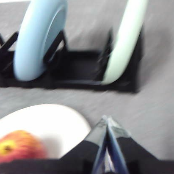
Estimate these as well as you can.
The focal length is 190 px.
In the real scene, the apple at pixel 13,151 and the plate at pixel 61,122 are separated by 0.10 metres, point to point.
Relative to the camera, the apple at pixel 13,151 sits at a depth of 0.25 metres.
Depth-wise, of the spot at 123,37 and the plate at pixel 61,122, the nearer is the spot at 123,37.
